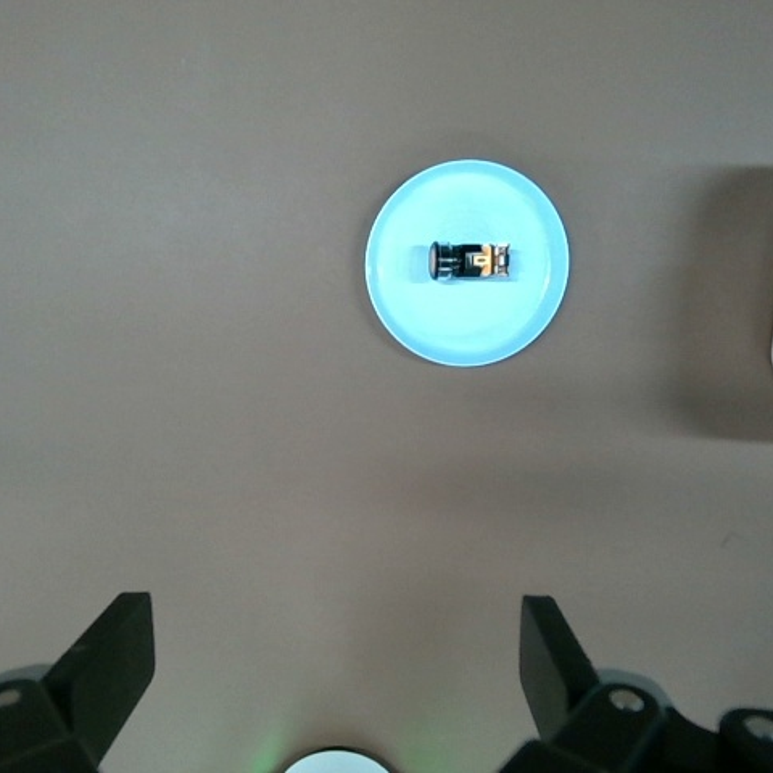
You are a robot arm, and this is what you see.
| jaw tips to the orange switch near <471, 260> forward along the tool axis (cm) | 39.8 |
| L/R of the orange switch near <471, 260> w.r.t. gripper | right |
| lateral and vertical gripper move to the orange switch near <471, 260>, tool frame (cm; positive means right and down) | 9.3, -14.5 |
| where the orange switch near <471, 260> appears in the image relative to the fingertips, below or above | above |
